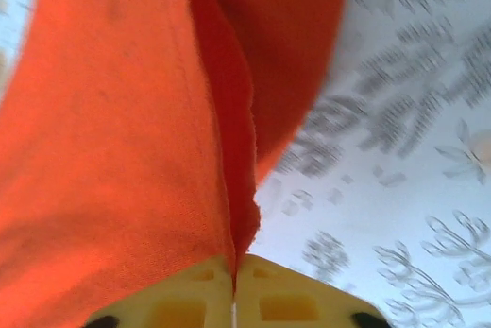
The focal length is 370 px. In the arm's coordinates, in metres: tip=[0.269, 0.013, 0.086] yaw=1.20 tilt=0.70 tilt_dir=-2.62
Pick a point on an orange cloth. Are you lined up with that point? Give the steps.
Orange cloth: at (167, 79)
Where the gripper would land if lowered straight down: (327, 212)
Gap right in the picture ~ -0.078 m
Gap up in the picture ~ 0.061 m
Picture right, in the arm's axes = (cos(yaw), sin(yaw)) = (cos(1.20), sin(1.20)) = (0.362, 0.932)
Picture up, in the arm's axes = (-sin(yaw), cos(yaw)) = (-0.932, 0.362)
Move = gap right * picture right + gap up * picture up = -0.078 * (0.362, 0.932) + 0.061 * (-0.932, 0.362) = (-0.085, -0.051) m
New position = tip + move = (0.269, 0.013) + (-0.085, -0.051) = (0.184, -0.038) m
Length of the move = sqrt((-0.085)**2 + (-0.051)**2) = 0.099 m
Lined up (within 0.02 m)? 0.099 >= 0.02, so no
